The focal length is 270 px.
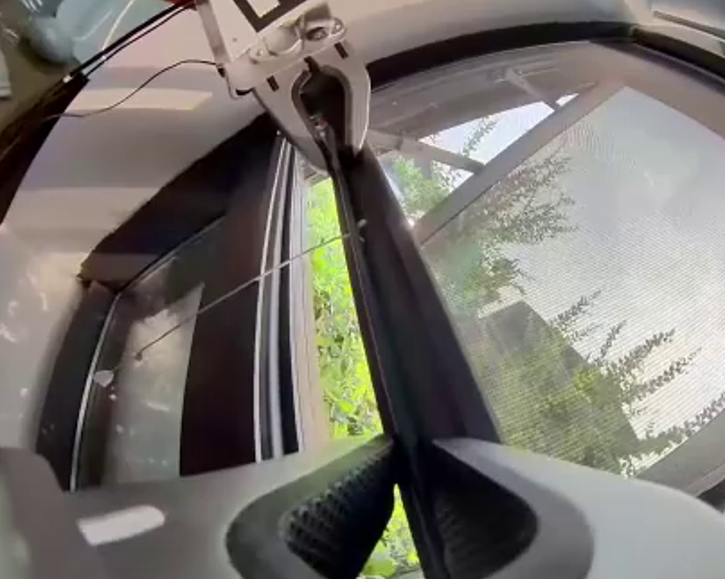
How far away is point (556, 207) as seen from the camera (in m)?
0.411

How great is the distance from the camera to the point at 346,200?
0.607ft

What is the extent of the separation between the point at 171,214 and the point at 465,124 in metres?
0.624

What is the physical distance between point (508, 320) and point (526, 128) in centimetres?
43.6

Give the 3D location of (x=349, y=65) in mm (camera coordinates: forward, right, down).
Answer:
(207, -18, -197)

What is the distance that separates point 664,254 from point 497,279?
28.6 centimetres

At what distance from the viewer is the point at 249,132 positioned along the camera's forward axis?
443mm

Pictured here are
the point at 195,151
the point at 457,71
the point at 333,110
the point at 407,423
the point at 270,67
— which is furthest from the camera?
the point at 195,151

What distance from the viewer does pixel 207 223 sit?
0.558 meters

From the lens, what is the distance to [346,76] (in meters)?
0.212

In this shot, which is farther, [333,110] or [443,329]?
[333,110]

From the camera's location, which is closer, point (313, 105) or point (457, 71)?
point (313, 105)

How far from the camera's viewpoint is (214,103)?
387 mm

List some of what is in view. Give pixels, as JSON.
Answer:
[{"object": "mesh", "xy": [704, 274]}]

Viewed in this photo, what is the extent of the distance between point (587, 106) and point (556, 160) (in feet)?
0.520

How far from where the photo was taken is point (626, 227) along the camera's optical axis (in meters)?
0.308

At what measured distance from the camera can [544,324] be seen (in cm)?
37.2

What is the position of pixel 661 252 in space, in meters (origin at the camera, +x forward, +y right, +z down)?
(0.258, 0.436, -0.064)
